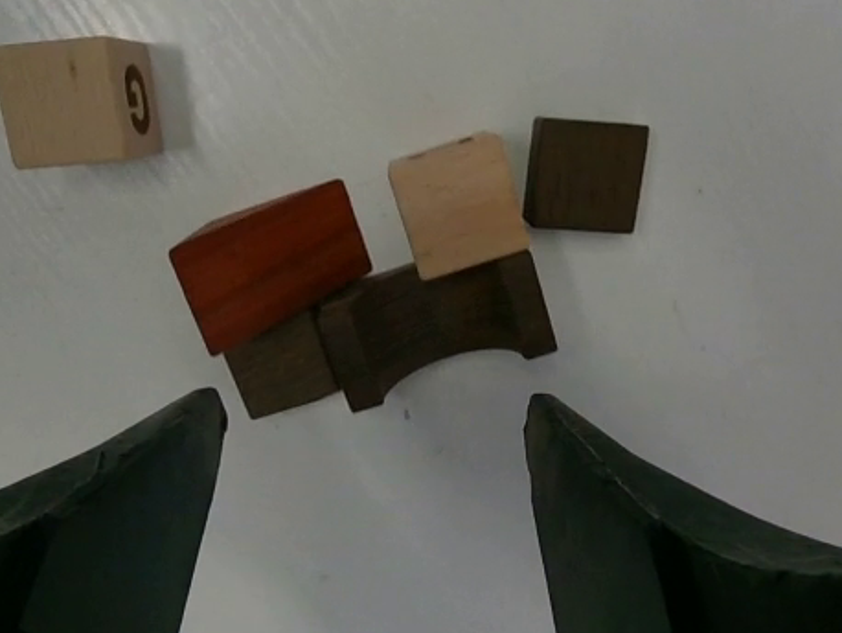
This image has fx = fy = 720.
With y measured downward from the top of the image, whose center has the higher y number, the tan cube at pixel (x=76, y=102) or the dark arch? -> The dark arch.
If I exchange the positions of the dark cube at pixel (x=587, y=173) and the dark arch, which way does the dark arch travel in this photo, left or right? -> Right.
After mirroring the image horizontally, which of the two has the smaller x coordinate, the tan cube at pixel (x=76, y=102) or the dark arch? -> The dark arch.
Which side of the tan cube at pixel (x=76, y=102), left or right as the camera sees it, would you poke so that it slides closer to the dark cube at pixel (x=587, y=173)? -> Left.
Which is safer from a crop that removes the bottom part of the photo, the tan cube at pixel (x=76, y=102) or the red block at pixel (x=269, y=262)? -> The tan cube.
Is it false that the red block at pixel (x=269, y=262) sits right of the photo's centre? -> Yes.
